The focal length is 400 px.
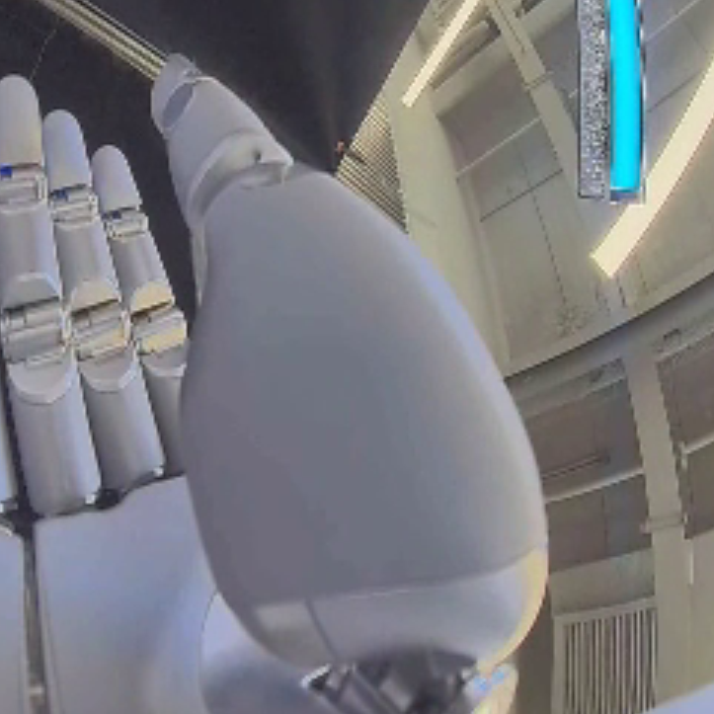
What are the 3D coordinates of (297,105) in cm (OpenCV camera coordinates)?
(-17.8, -67.5, 121.9)

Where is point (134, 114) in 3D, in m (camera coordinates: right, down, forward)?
(-0.531, -0.466, 0.781)

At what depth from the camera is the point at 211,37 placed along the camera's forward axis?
0.896 meters

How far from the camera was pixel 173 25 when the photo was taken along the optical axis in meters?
0.813

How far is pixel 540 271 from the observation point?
8.612 feet

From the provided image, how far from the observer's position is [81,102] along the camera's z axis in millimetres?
670

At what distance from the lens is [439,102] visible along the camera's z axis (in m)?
3.239

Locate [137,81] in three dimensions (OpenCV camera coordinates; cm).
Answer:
(-54.0, -55.1, 78.9)

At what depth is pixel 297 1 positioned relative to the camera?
958mm

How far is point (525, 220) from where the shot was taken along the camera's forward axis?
2729 mm

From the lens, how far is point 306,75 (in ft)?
3.800

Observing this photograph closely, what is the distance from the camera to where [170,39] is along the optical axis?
832 millimetres
